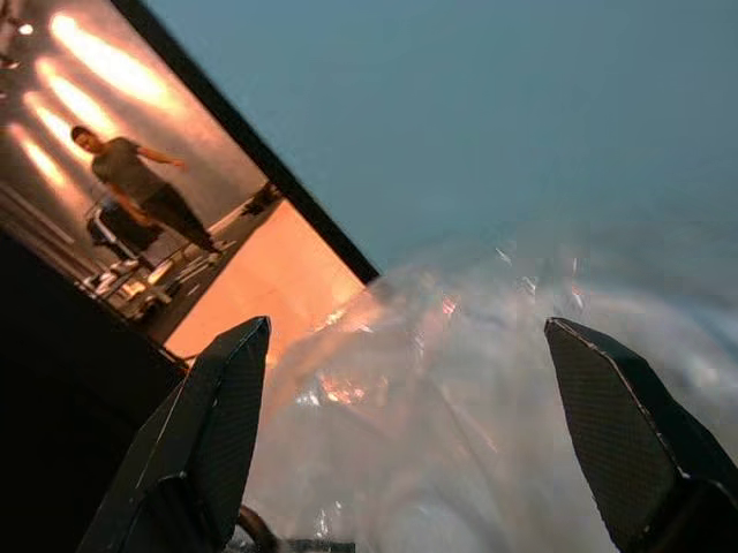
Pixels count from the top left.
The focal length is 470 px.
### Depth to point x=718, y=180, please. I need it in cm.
Roughly 29.9 cm from the viewpoint.

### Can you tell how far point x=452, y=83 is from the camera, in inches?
Maybe 12.6 in.

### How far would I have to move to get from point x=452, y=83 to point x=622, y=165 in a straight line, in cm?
It's about 12.8 cm.

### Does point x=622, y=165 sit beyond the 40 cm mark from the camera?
No.

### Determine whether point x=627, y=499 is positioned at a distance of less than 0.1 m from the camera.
Yes.

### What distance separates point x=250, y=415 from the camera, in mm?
That's 95 mm.

